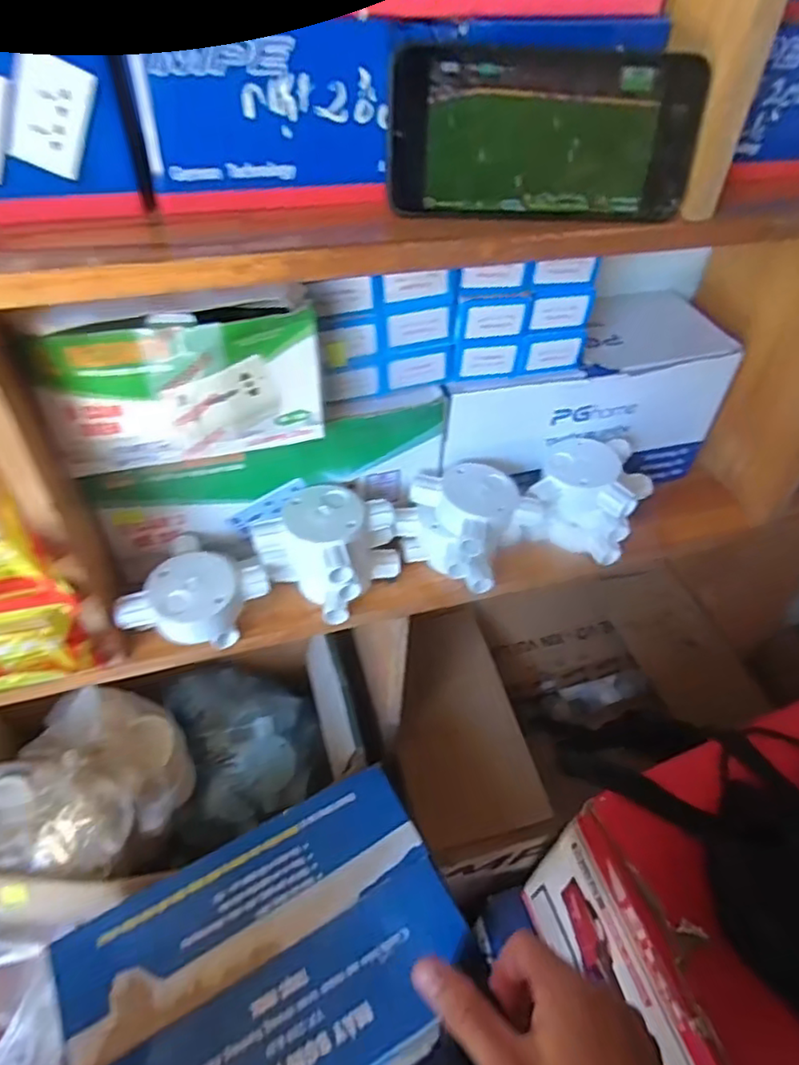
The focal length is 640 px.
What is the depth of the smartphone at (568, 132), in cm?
34.4
